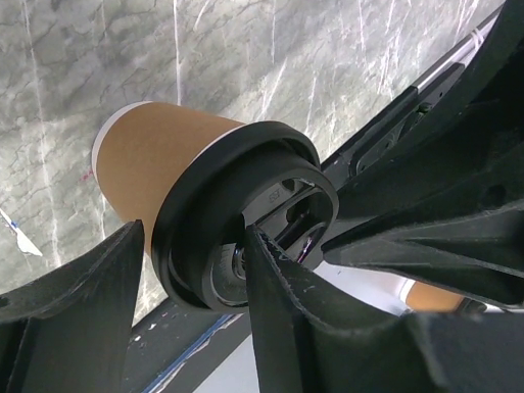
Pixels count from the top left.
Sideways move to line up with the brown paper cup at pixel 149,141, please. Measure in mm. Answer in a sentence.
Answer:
To line the gripper up with the brown paper cup at pixel 149,141, it needs to move 20 mm left.
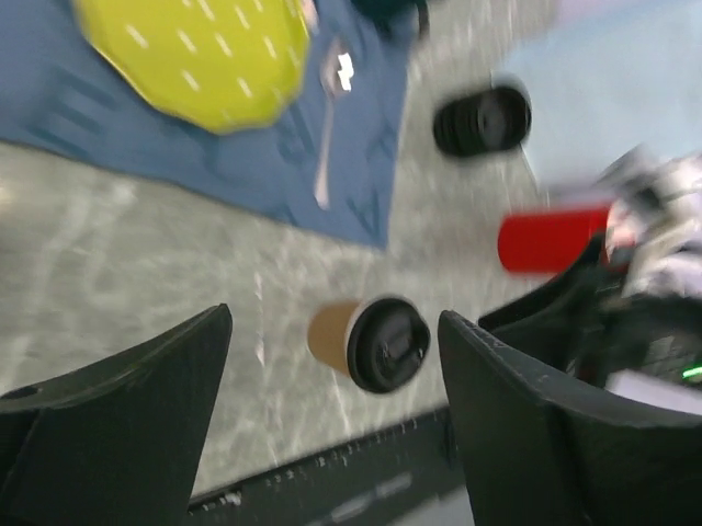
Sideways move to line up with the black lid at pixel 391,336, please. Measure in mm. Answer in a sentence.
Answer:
To line the gripper up with the black lid at pixel 391,336, it needs to move 40 mm right.
